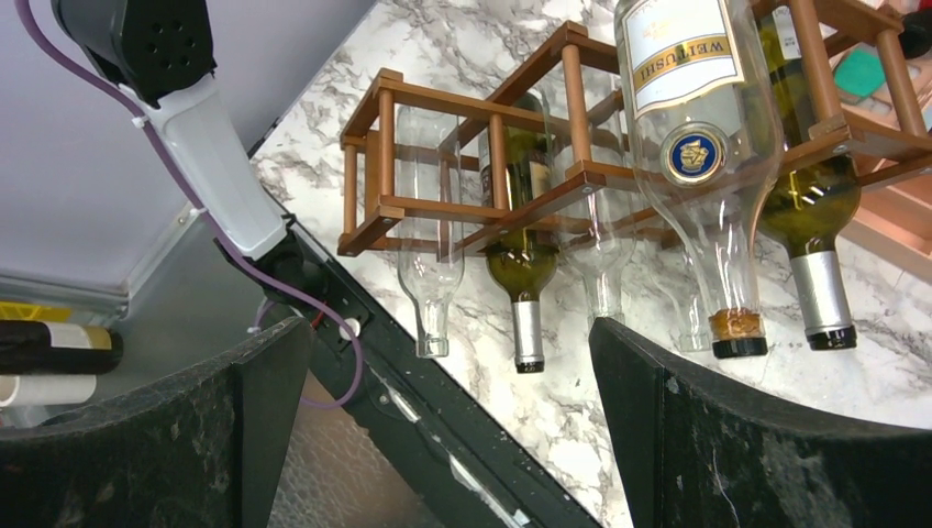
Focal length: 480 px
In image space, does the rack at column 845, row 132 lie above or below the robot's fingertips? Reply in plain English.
The rack at column 845, row 132 appears above the robot's fingertips in the photo.
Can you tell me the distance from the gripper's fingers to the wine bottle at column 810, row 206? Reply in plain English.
From the end effector fingertips to the wine bottle at column 810, row 206 it is 0.321 meters.
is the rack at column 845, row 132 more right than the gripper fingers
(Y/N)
Y
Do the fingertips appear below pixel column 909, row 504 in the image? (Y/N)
N.
